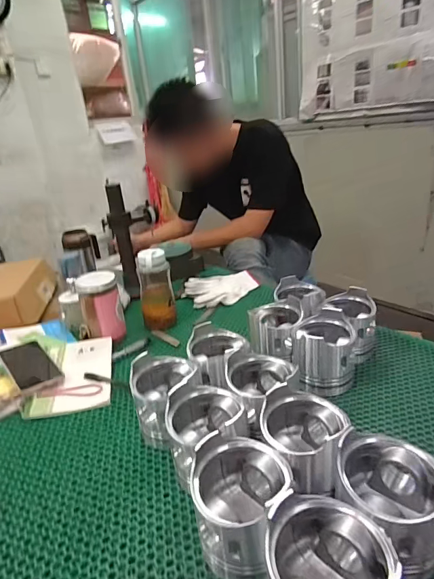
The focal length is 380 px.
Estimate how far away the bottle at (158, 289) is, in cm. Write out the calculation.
Endpoints: (152, 247), (161, 331)
True size ≈ 18.8 cm
Size in pixels = √((161 − 152)² + (331 − 247)²) = 84 px
Depth = focal length × true size ÷ size in pixels = 380 × 18.8 ÷ 84 = 85.0 cm
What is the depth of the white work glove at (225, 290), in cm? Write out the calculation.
Endpoints: (182, 295), (259, 285)
True size ≈ 20.8 cm
Size in pixels = √((259 − 182)² + (295 − 285)²) = 78 px
Depth = focal length × true size ÷ size in pixels = 380 × 20.8 ÷ 78 = 101.3 cm
